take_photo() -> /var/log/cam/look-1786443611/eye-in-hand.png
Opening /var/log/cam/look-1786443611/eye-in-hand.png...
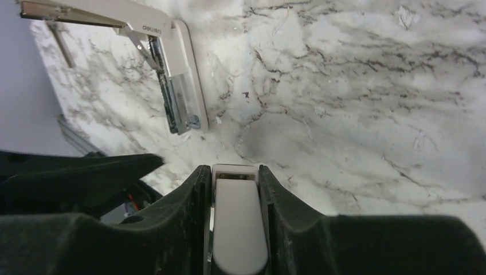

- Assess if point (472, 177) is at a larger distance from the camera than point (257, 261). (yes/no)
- yes
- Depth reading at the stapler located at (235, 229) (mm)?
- 101 mm
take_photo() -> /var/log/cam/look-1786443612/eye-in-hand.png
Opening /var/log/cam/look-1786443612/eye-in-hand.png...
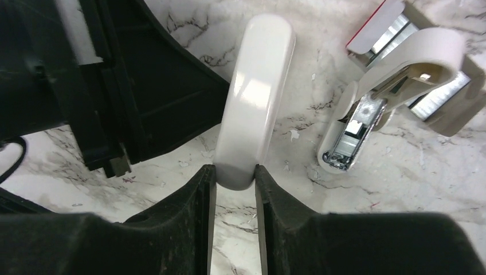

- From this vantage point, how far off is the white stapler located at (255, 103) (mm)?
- 140 mm
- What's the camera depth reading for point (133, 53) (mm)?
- 113 mm
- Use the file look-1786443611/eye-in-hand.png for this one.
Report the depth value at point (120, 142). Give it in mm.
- 414 mm
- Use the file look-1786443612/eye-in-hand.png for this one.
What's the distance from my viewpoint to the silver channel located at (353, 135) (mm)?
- 162 mm
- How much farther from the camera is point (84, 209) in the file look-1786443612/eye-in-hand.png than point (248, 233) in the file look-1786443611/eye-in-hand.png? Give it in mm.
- 149 mm
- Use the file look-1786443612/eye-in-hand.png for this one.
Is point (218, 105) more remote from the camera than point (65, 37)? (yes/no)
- yes
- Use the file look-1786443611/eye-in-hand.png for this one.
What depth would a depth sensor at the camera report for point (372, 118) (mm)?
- 148 mm
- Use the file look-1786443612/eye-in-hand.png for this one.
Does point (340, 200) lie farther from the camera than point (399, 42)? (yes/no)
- yes
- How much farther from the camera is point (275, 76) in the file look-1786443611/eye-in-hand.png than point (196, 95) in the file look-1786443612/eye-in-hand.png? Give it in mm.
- 34 mm
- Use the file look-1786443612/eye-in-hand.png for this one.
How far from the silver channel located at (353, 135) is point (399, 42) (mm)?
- 63 mm
